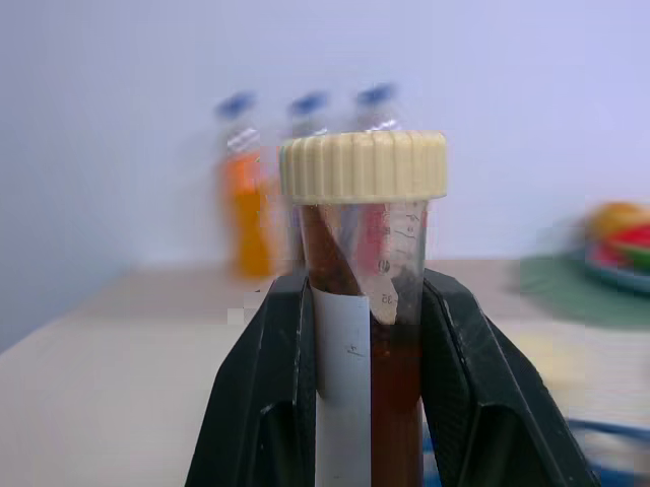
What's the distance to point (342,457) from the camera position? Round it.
about 9 centimeters

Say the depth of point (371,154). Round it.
about 7 centimeters

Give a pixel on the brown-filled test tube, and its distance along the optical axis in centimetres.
(362,305), 8 centimeters

